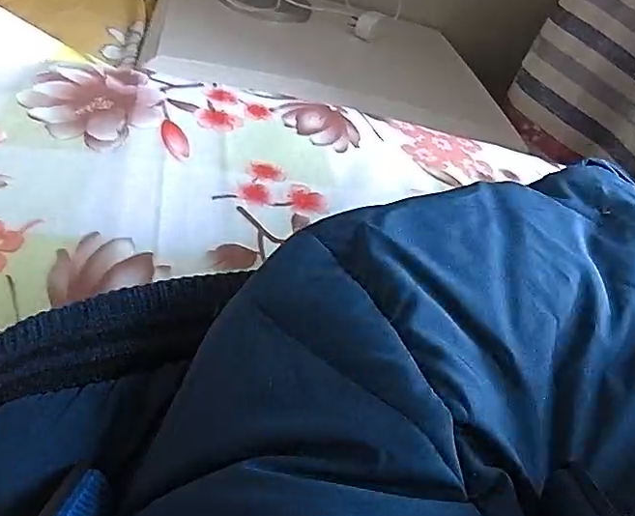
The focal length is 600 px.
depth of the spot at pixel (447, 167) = 35.0 cm
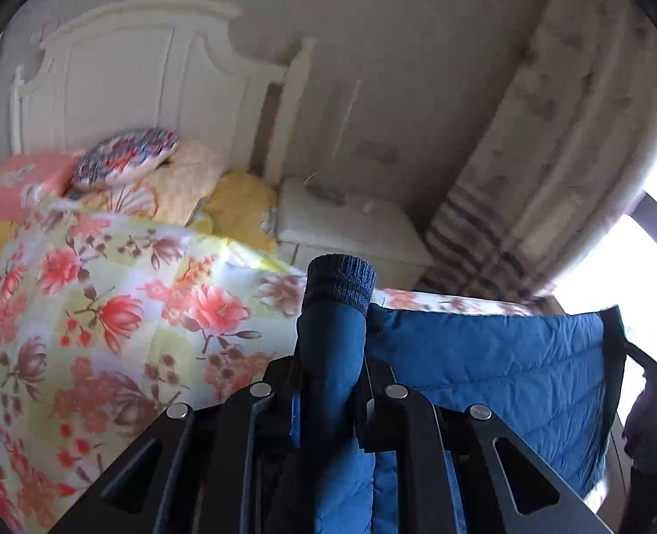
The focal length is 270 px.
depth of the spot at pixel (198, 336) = 28.6 cm
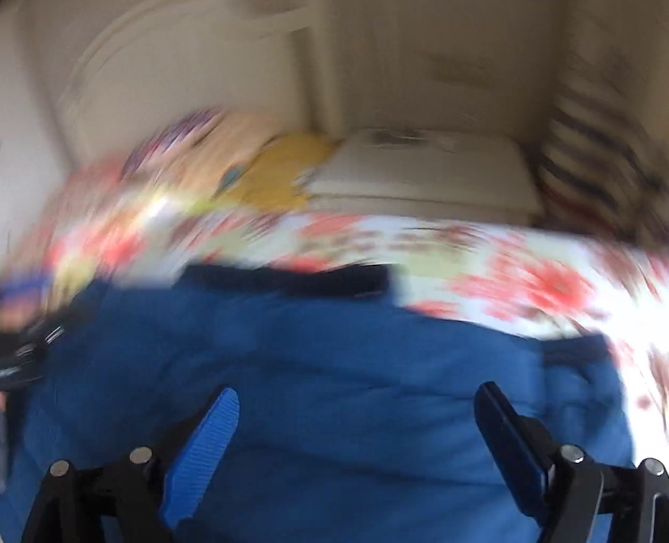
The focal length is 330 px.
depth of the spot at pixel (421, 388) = 14.3 cm
